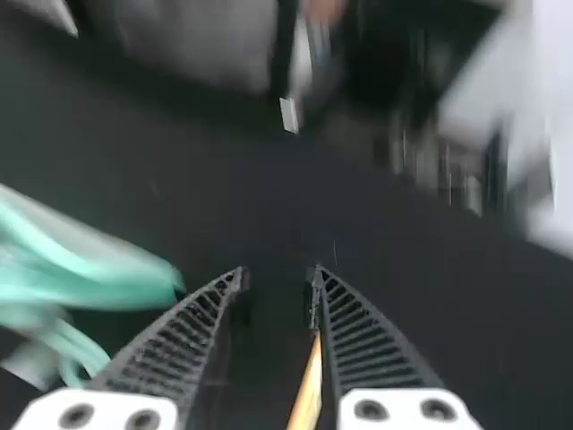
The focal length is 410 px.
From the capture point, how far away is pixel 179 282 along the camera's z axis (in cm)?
33.3

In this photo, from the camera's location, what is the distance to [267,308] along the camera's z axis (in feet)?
1.088

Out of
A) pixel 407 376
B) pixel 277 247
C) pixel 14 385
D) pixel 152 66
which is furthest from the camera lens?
pixel 152 66

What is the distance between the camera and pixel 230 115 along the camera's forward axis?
0.449 metres

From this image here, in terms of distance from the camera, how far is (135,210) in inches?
14.24

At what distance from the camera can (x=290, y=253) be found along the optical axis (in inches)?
14.32

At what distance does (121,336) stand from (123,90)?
0.267 m

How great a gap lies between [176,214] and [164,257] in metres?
0.044

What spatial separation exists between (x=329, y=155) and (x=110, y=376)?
37.8 centimetres

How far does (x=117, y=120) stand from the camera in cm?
41.8

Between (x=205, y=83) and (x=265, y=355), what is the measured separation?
31.1 centimetres

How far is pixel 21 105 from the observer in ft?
1.342

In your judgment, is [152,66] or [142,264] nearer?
[142,264]

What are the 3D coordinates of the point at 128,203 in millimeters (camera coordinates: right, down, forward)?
(-137, -5, 364)

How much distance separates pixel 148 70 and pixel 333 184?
9.90 inches

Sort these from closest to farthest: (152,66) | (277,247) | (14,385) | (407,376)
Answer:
1. (407,376)
2. (14,385)
3. (277,247)
4. (152,66)

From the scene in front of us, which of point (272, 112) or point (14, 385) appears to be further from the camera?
point (272, 112)

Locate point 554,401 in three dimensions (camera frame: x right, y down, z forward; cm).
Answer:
(22.4, 15.8, 33.1)

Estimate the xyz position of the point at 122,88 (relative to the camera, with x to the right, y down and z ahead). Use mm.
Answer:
(-174, -132, 446)

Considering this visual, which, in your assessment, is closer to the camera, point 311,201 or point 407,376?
point 407,376

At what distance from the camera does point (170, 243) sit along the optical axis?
34.9cm

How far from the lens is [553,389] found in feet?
1.105

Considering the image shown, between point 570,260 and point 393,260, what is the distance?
194 millimetres
